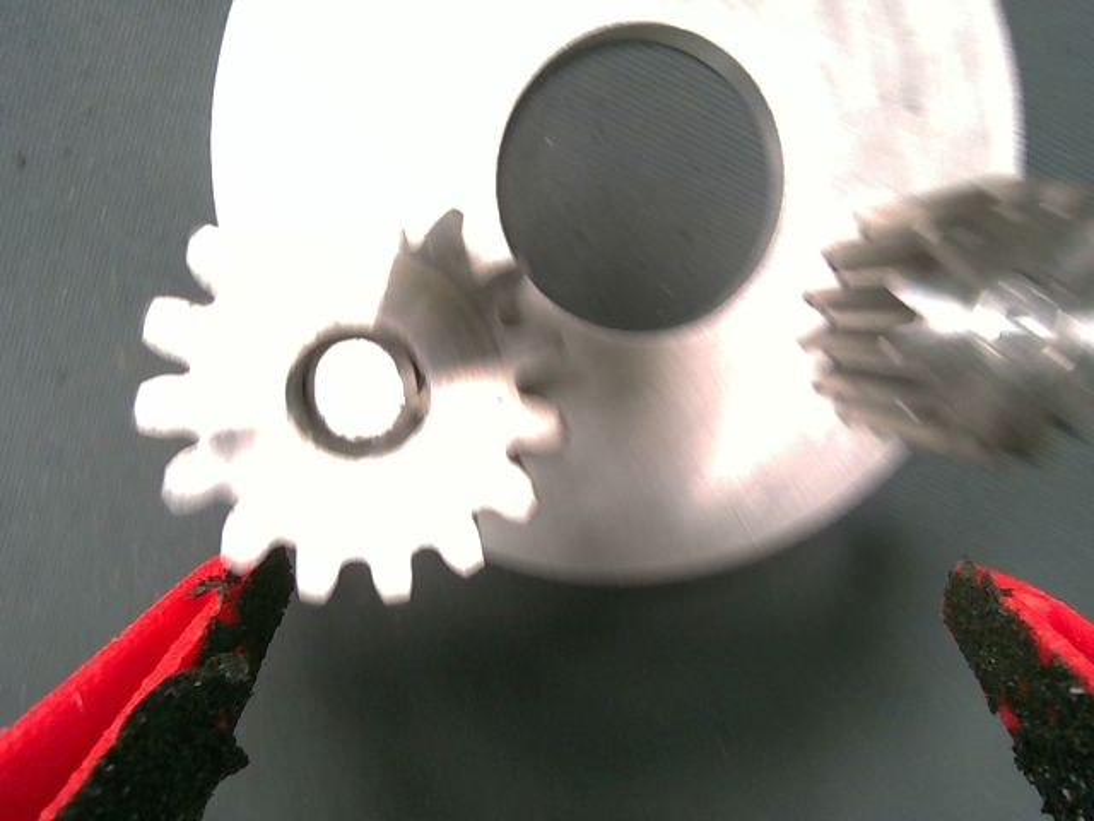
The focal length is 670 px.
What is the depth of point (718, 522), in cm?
12.7
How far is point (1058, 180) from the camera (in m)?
0.129
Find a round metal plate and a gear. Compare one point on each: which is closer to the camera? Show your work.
Round metal plate: pixel (359, 115), depth ~ 10.6 cm
Gear: pixel (335, 469), depth ~ 7.6 cm
Compare the depths: 7.6 < 10.6
Answer: gear
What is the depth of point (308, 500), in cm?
7.7
